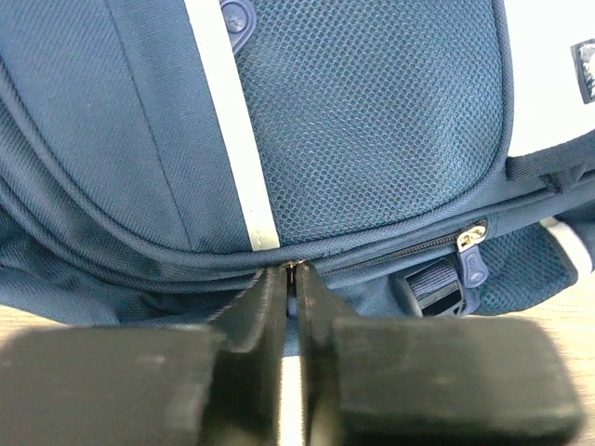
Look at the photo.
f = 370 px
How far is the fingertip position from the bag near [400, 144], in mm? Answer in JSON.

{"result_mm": 64}

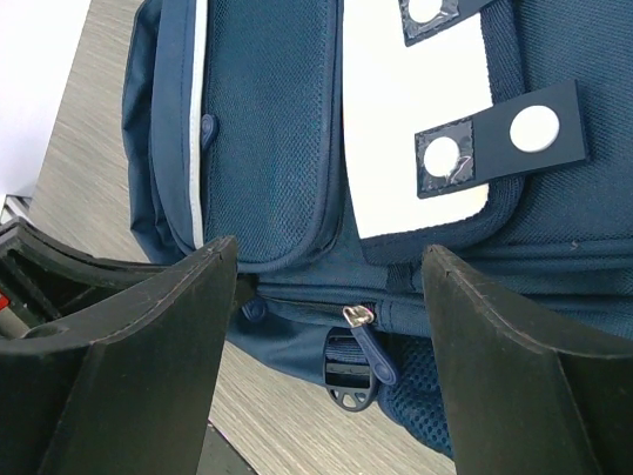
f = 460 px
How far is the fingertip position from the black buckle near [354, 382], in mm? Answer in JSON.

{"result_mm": 93}

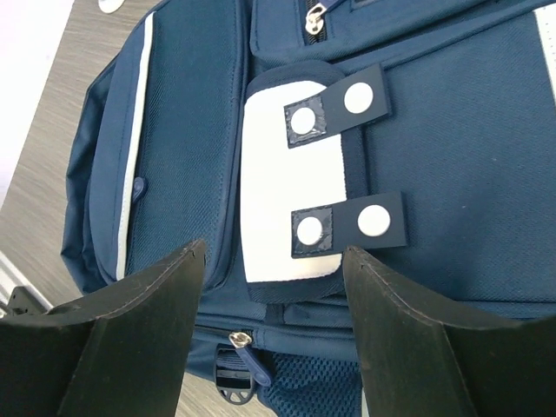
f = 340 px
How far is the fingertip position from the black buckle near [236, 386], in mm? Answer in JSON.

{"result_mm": 123}

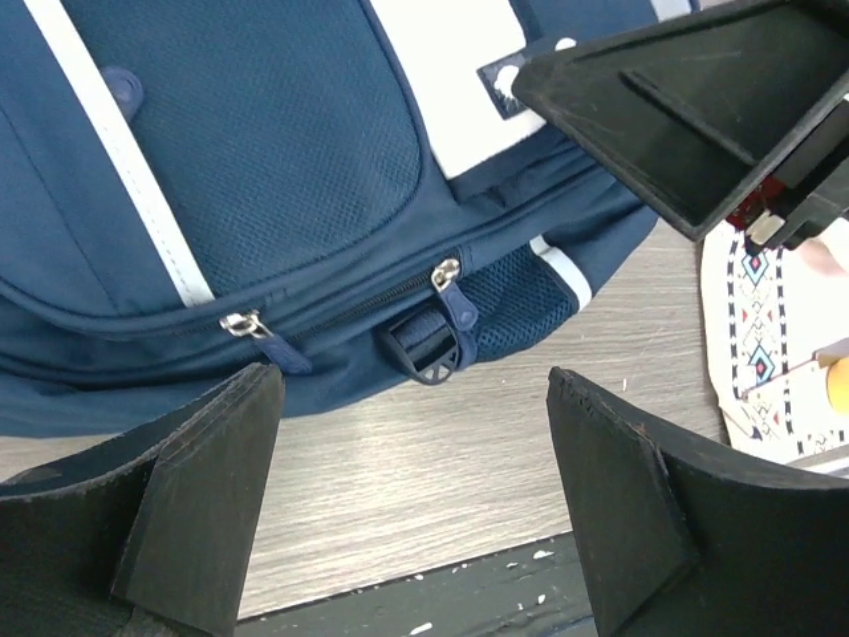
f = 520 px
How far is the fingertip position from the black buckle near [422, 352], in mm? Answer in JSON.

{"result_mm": 89}

